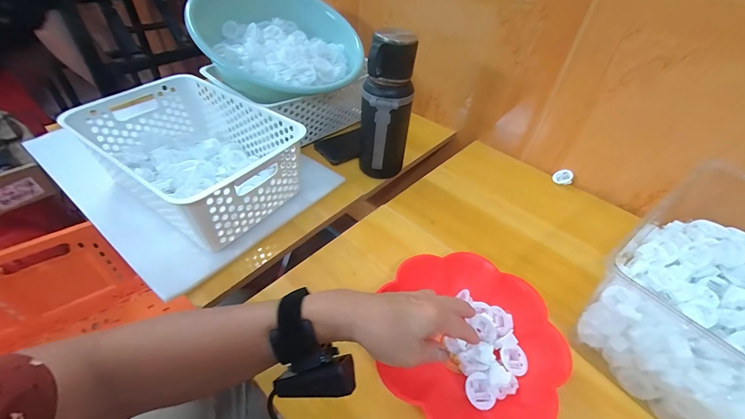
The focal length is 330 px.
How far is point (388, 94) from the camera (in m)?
0.497
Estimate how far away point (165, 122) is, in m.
0.451
